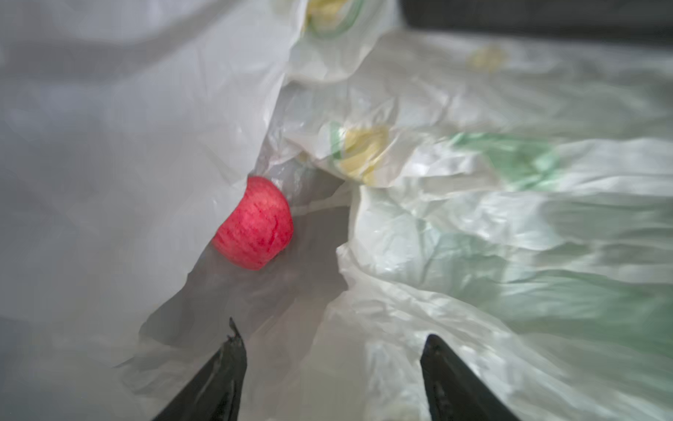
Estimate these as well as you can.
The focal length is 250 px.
Operator: How far into the scene is the spot at x=480, y=29, counting from the camera?
Robot: Somewhere near 6.5 centimeters.
Operator: what depth is the spot at x=448, y=347 at
Robot: It's about 8.4 centimeters away.
Operator: Distance, the spot at x=231, y=400 to the spot at x=474, y=410?
Robot: That's roughly 6.9 centimeters.
Operator: Camera distance of the spot at x=474, y=410?
Robot: Roughly 6.3 centimeters.
Operator: 19 centimeters — is the spot at x=231, y=400 closer than that to the camera? Write 1 for yes and 0 for no.
Robot: 1
Operator: What is the true 3D distance from the spot at x=480, y=29 to the spot at x=448, y=347?
Robot: 8.8 centimeters or so.
